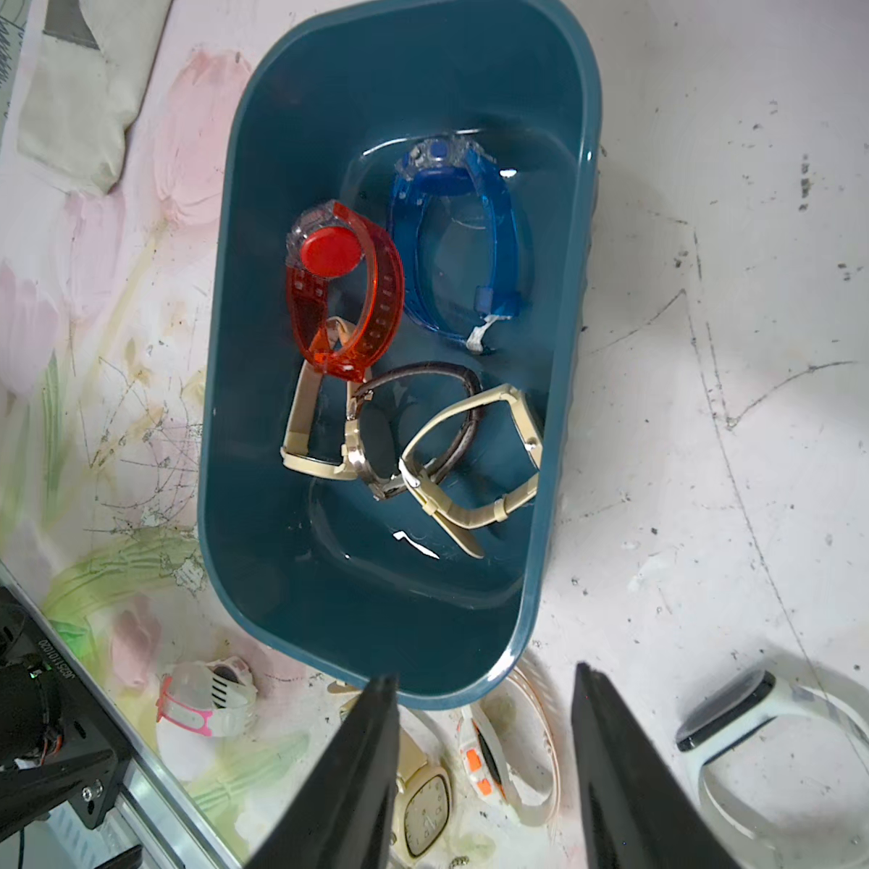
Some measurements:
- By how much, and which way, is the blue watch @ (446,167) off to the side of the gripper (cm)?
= left: 1.6
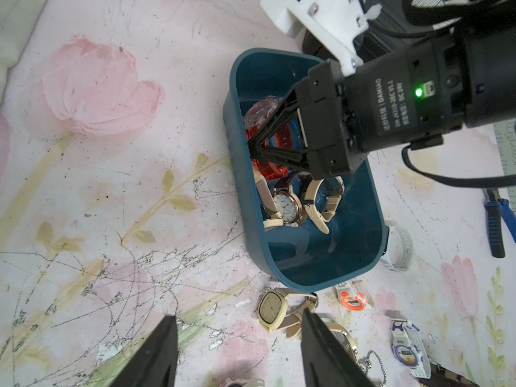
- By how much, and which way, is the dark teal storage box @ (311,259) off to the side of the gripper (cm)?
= right: 9.0
